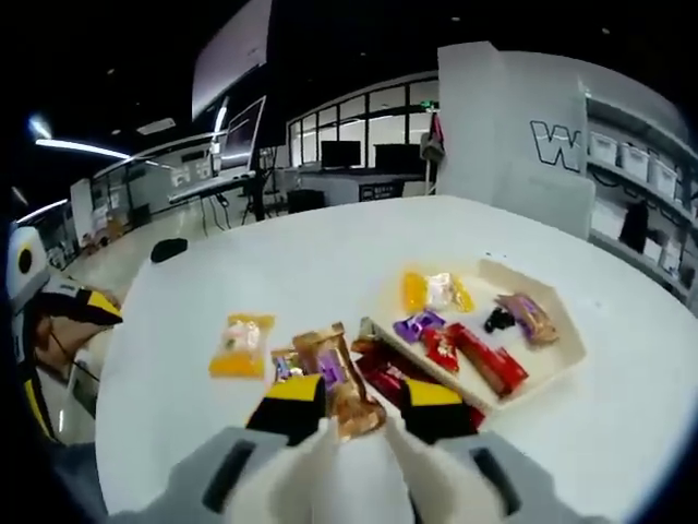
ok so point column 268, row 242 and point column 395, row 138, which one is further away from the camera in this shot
Point column 395, row 138, I'd say.
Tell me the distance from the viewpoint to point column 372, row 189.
Its depth is about 2.10 meters.
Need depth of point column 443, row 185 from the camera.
Estimated at 2.32 meters.
